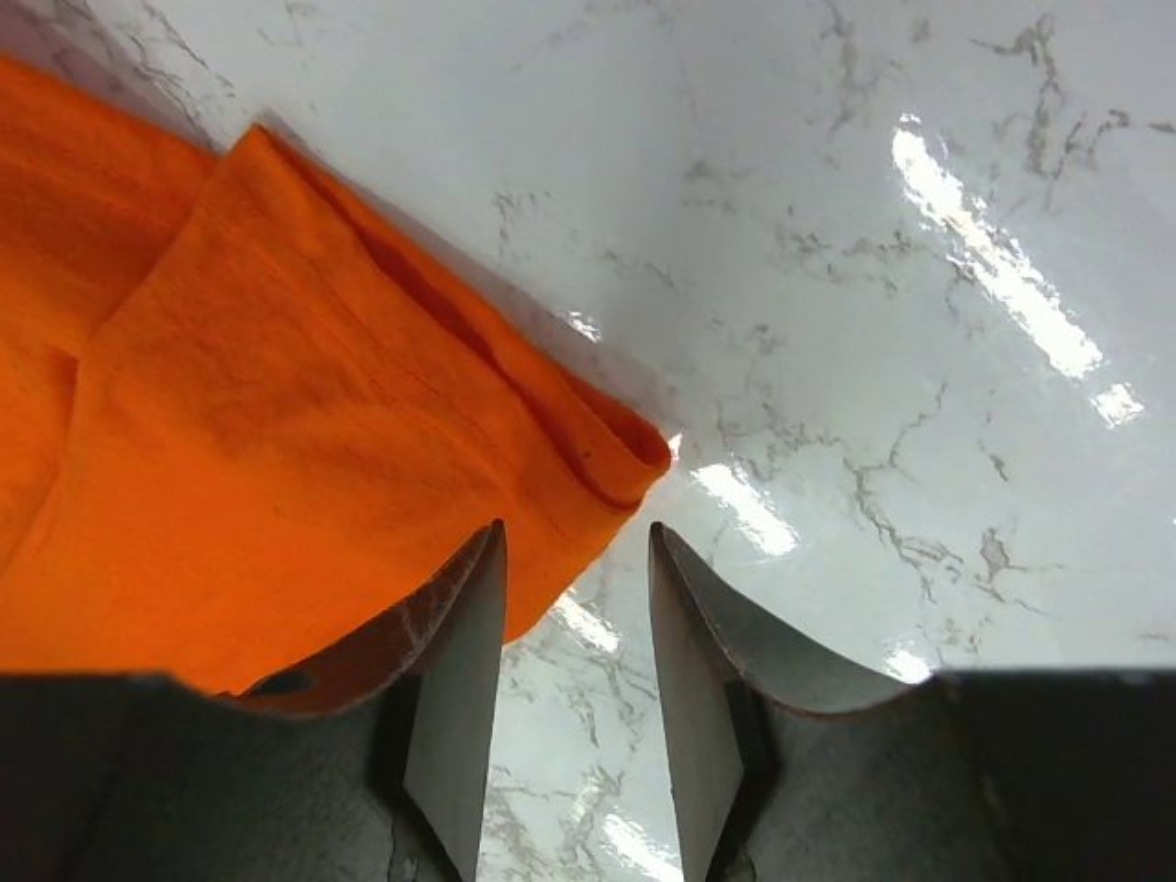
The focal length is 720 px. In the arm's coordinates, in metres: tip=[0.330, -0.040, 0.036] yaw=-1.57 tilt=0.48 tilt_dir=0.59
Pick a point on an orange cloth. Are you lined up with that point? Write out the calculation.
Orange cloth: at (267, 412)
Spot straight below the gripper: (595, 503)
Gap right in the image ≈ -0.080 m
Gap up in the image ≈ 0.016 m
Image right, in the arm's axes = (cos(yaw), sin(yaw)) = (cos(-1.57), sin(-1.57)) = (0.001, -1.000)
Image up, in the arm's axes = (-sin(yaw), cos(yaw)) = (1.000, 0.001)
Move = gap right * image right + gap up * image up = -0.080 * (0.001, -1.000) + 0.016 * (1.000, 0.001) = (0.016, 0.080) m
Target = tip + move = (0.330, -0.040) + (0.016, 0.080) = (0.346, 0.040) m
Length of the move = sqrt(0.016^2 + 0.080^2) = 0.082 m
Lined up (within 0.02 m)? 0.082 >= 0.02, so no
